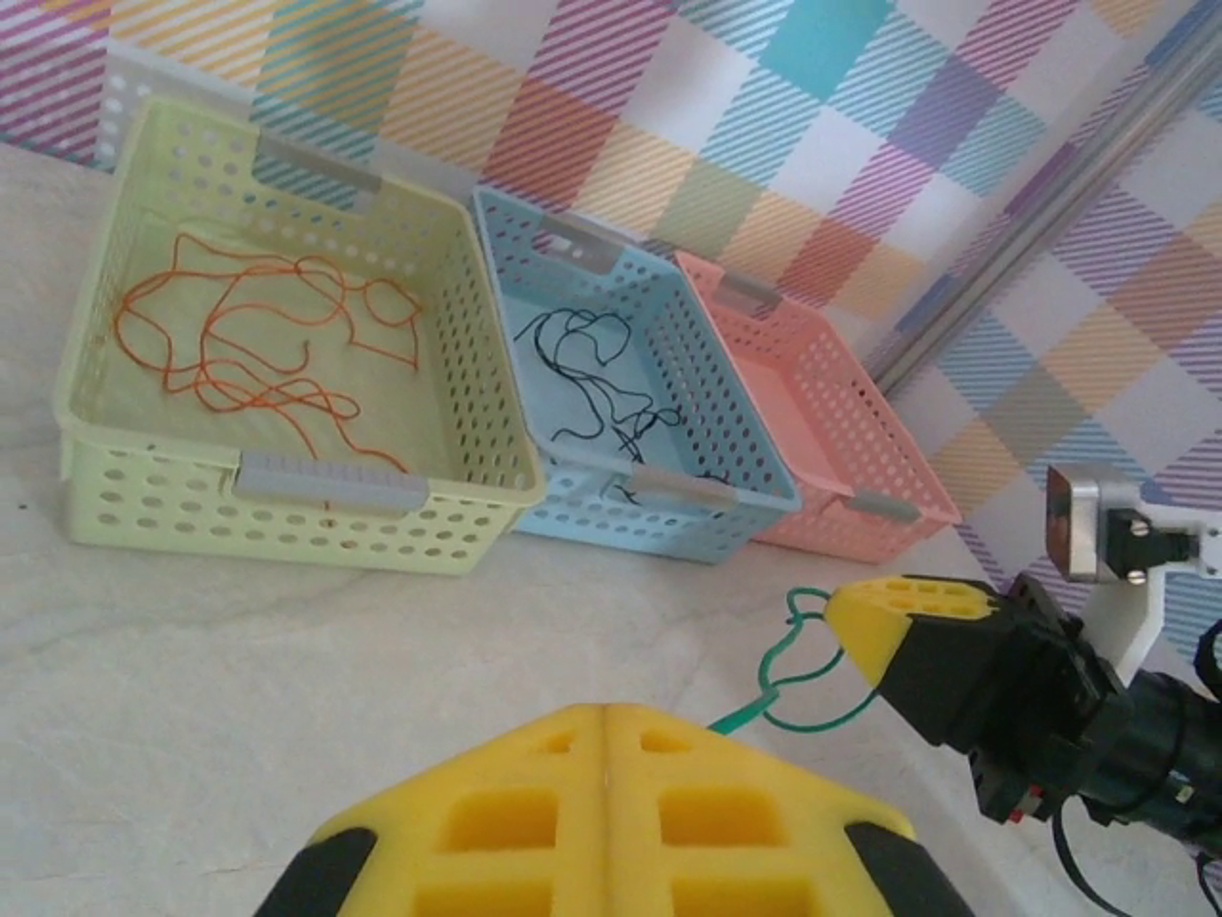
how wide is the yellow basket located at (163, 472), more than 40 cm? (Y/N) N.
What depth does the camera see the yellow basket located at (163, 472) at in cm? 30
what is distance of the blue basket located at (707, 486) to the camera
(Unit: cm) 45
